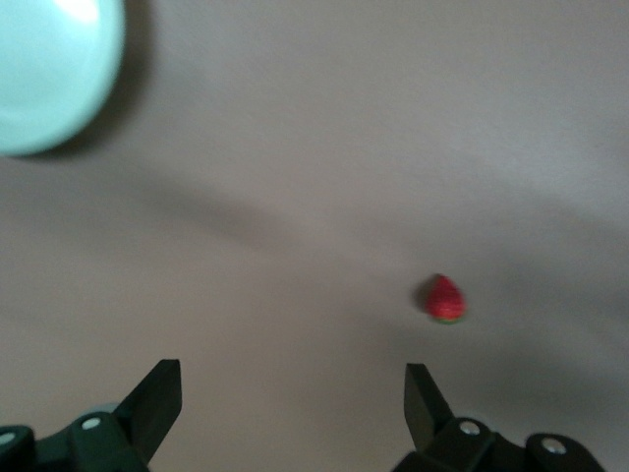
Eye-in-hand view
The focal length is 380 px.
grip width for the strawberry (cm) = 3.0
